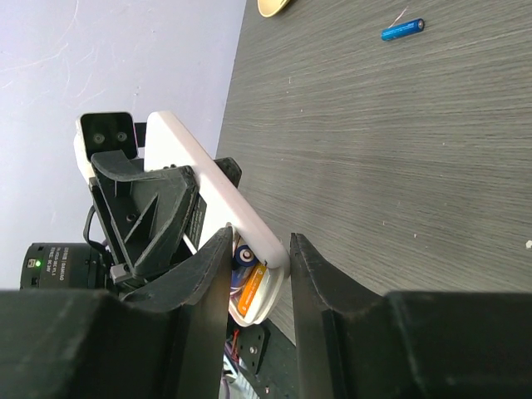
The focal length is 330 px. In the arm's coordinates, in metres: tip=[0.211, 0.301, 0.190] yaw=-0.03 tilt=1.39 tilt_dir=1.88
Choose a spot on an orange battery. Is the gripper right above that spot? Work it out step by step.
Orange battery: pixel (253, 282)
Going straight down, the gripper lands at: (472, 263)
Gap right in the picture: about -0.002 m
Gap up in the picture: about -0.019 m
Picture right, in the arm's axes = (cos(yaw), sin(yaw)) = (cos(-0.03), sin(-0.03)) = (1.000, -0.030)
Picture up, in the arm's axes = (-sin(yaw), cos(yaw)) = (0.030, 1.000)
Move = gap right * picture right + gap up * picture up = -0.002 * (1.000, -0.030) + (-0.019) * (0.030, 1.000) = (-0.003, -0.019) m
Goal = tip + move = (0.211, 0.301) + (-0.003, -0.019) = (0.208, 0.282) m
Distance to move = sqrt((-0.003)^2 + (-0.019)^2) = 0.019 m
Lined up (within 0.02 m)? 0.019 < 0.02, so yes
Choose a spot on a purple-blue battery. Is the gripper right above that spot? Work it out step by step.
Purple-blue battery: pixel (416, 25)
Going straight down, the gripper lands at: (472, 263)
Gap right in the picture: about 0.000 m
Gap up in the picture: about 0.208 m
Picture right, in the arm's axes = (cos(yaw), sin(yaw)) = (cos(-0.03), sin(-0.03)) = (1.000, -0.030)
Picture up, in the arm's axes = (-sin(yaw), cos(yaw)) = (0.030, 1.000)
Move = gap right * picture right + gap up * picture up = 0.000 * (1.000, -0.030) + 0.208 * (0.030, 1.000) = (0.006, 0.208) m
Goal = tip + move = (0.211, 0.301) + (0.006, 0.208) = (0.217, 0.509) m
Distance to move = sqrt(0.006^2 + 0.208^2) = 0.208 m
Lined up (within 0.02 m)? 0.208 >= 0.02, so no
